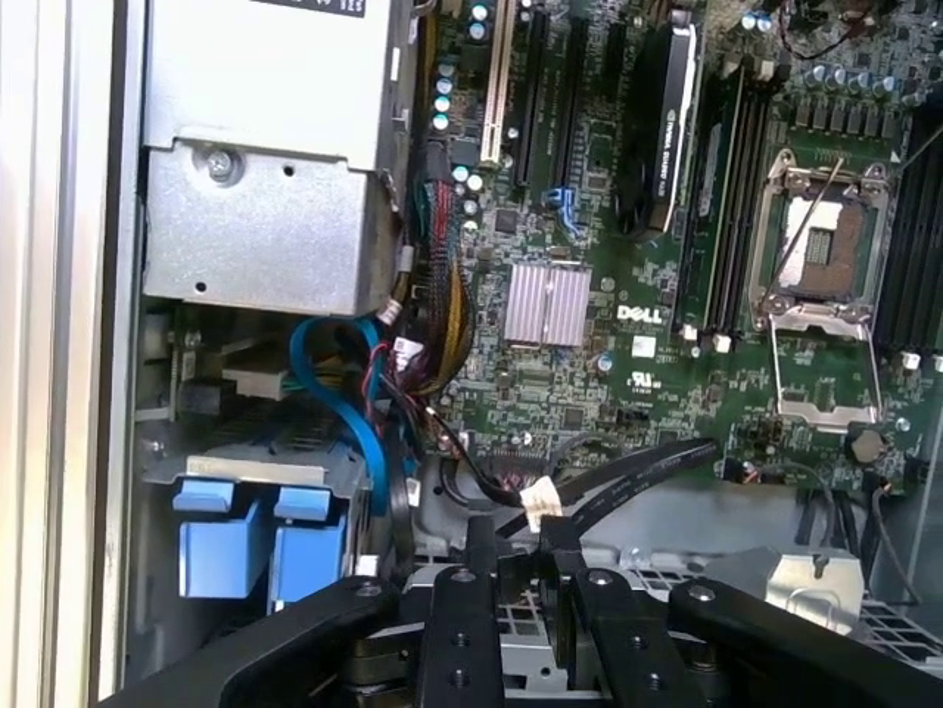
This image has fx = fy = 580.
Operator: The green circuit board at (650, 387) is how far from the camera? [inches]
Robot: About 13.2 inches.
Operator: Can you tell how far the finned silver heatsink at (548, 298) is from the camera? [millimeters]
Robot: Roughly 316 millimeters.
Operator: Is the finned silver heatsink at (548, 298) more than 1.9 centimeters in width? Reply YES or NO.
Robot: YES
